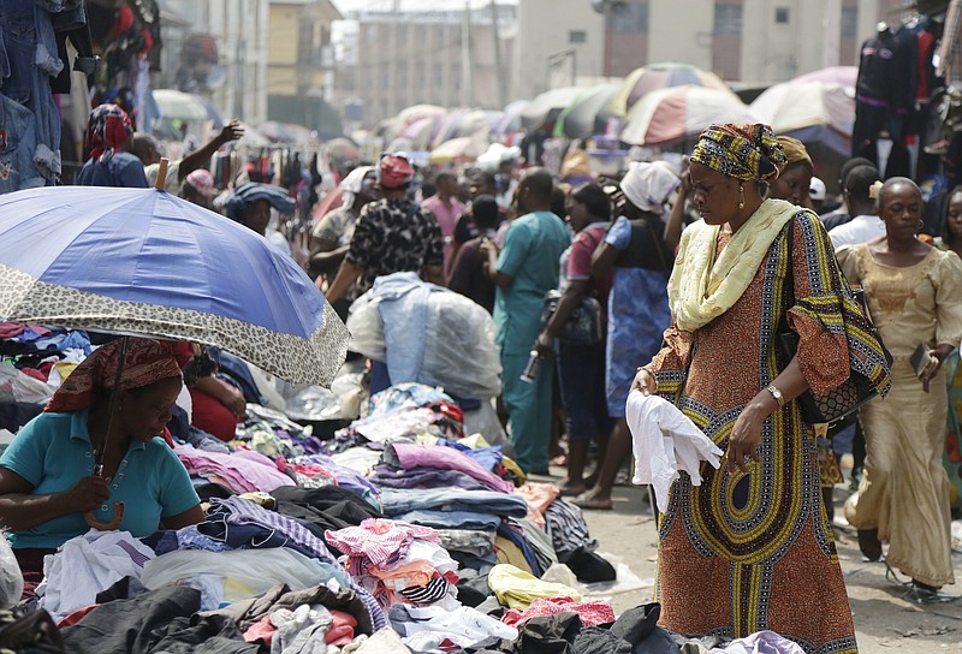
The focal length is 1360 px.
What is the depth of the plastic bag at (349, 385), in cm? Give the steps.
Endpoints: (349, 362), (349, 419)
True size ≈ 34.6 cm
Size in pixels = 419 - 362 = 57 px
Depth = focal length · true size / size in pixels = 1360 · 34.6 / 57 = 825.5 cm
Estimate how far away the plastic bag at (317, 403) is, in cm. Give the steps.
Endpoints: (286, 403), (340, 403)
True size ≈ 30.6 cm
Size in pixels = 340 - 286 = 54 px
Depth = focal length · true size / size in pixels = 1360 · 30.6 / 54 = 770.7 cm
